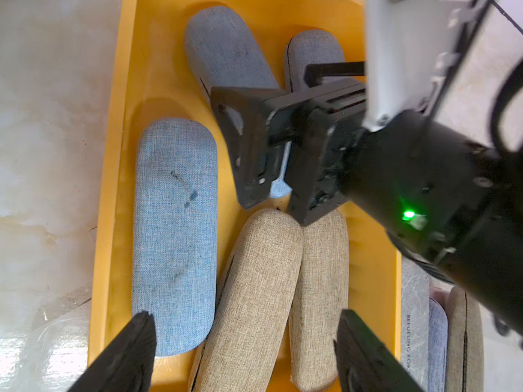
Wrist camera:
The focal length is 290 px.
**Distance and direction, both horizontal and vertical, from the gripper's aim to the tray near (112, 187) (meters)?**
0.067 left, then 0.012 up

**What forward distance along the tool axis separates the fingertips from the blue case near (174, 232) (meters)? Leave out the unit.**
0.096

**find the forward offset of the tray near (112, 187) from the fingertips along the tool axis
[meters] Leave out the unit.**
0.069

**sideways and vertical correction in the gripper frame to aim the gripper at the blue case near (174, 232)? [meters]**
0.045 left, then 0.038 down

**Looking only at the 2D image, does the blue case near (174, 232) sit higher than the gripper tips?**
yes

